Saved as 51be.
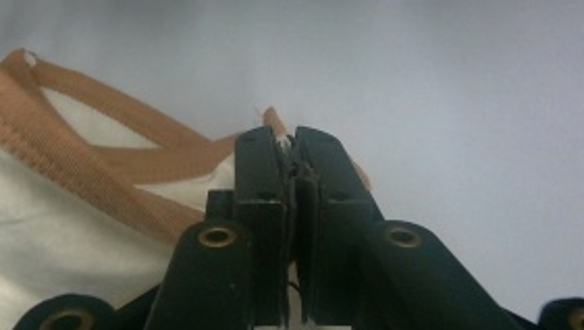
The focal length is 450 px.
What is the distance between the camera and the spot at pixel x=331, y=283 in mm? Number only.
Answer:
83
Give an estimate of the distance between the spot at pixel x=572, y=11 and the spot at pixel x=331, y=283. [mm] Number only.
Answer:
159
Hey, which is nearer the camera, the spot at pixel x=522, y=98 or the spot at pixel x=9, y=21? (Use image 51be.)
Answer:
spot at pixel x=522, y=98
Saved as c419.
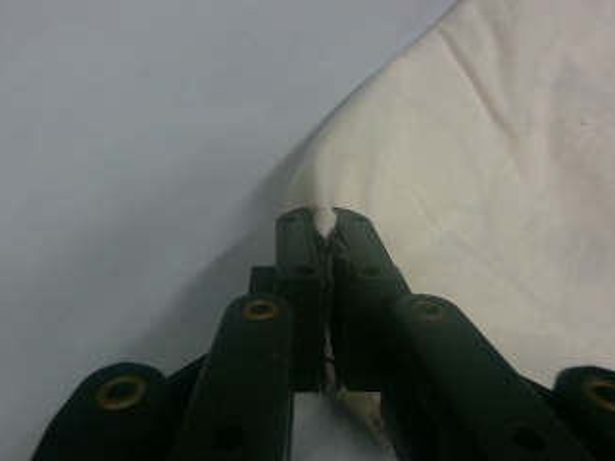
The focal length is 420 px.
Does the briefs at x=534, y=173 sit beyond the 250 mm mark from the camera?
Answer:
no
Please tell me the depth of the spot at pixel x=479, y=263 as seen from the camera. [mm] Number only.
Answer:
133
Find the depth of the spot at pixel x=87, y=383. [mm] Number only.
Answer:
59
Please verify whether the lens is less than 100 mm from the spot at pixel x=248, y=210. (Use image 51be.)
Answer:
yes
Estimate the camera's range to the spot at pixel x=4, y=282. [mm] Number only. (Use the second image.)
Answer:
110
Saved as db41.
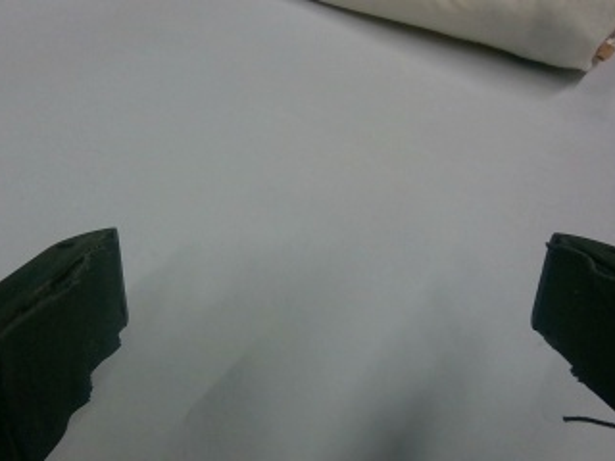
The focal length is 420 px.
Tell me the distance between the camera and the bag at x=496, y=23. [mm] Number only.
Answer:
222
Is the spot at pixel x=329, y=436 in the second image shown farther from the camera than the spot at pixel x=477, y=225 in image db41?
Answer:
no
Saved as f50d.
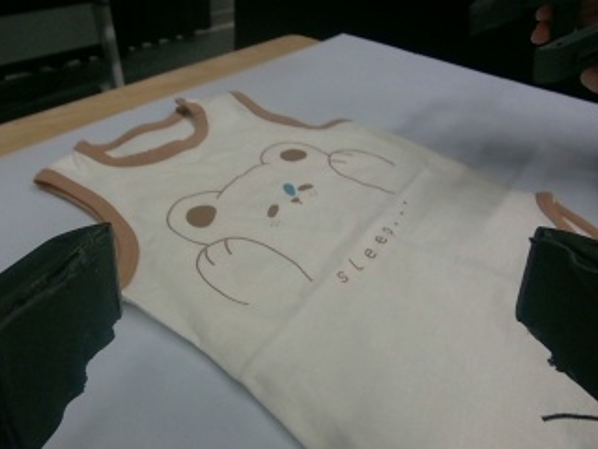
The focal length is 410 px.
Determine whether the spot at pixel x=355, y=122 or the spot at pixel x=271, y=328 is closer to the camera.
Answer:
spot at pixel x=271, y=328
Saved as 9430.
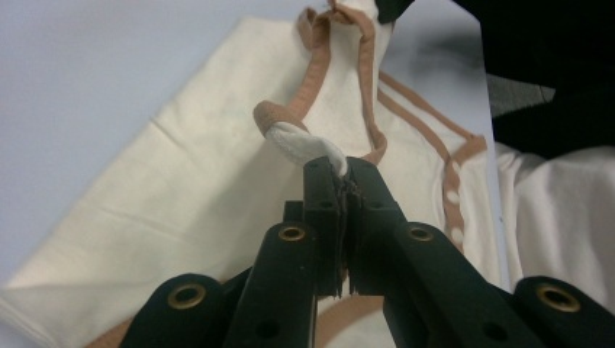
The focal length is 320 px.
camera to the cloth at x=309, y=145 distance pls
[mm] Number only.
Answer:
120
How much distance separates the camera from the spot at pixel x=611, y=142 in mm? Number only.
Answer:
272
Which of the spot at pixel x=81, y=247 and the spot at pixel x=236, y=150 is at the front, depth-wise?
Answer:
spot at pixel x=81, y=247
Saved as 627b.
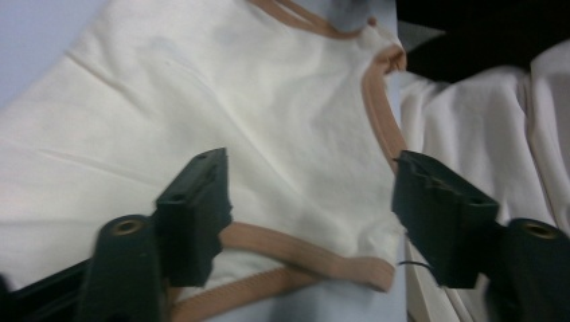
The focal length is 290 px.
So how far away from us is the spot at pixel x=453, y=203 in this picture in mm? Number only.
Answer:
72
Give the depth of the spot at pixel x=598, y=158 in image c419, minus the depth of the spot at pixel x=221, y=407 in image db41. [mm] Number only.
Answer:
46
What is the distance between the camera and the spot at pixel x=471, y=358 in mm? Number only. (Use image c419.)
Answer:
62
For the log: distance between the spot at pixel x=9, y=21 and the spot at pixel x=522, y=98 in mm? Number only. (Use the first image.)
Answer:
217
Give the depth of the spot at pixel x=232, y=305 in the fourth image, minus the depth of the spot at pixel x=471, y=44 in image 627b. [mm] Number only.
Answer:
-67
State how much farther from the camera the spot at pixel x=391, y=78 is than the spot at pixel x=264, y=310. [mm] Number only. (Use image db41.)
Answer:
85
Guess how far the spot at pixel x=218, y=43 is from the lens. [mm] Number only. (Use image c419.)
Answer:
160
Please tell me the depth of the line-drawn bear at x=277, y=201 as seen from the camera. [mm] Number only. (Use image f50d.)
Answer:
305
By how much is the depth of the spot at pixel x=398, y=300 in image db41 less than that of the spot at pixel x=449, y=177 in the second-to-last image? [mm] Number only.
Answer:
80
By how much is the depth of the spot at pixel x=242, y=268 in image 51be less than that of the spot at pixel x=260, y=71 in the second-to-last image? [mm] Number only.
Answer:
193
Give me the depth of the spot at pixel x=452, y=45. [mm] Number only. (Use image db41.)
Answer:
242
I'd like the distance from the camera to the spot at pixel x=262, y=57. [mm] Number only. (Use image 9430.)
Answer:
271
